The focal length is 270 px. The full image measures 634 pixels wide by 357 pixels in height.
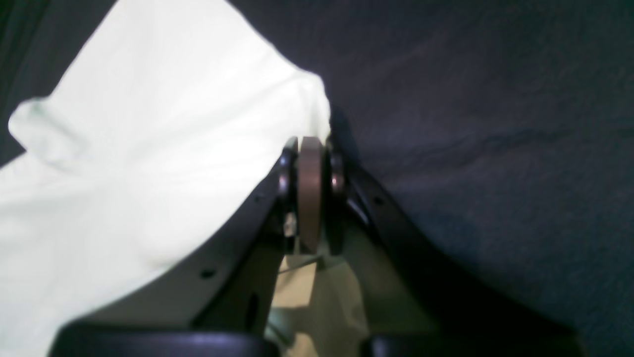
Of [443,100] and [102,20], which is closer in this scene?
[443,100]

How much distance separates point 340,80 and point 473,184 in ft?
0.296

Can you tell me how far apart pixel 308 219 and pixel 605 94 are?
151 mm

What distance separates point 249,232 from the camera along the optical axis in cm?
7.1

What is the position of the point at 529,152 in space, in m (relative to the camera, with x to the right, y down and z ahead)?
(0.103, -0.013, 0.131)

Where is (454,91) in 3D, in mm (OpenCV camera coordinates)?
(71, -45, 140)

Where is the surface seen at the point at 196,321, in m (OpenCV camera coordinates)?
(-0.020, 0.024, 0.046)

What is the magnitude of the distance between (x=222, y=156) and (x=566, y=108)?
0.176m

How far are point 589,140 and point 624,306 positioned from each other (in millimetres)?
78

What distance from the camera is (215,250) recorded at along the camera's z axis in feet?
0.211

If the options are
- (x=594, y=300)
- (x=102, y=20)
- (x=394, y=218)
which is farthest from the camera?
(x=102, y=20)

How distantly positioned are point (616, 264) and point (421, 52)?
0.448 ft

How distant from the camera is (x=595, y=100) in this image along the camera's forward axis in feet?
0.411

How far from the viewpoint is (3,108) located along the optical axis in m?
0.221

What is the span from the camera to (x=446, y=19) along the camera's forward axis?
142 mm

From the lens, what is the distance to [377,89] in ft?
0.489

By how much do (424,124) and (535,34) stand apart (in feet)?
0.220

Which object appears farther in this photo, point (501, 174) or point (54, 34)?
point (54, 34)

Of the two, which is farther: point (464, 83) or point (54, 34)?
point (54, 34)

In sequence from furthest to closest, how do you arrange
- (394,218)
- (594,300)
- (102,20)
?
(102,20)
(594,300)
(394,218)

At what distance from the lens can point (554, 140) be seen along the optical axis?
0.422ft

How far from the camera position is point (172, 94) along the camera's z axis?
170 millimetres

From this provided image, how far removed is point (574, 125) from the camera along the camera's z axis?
0.127 meters
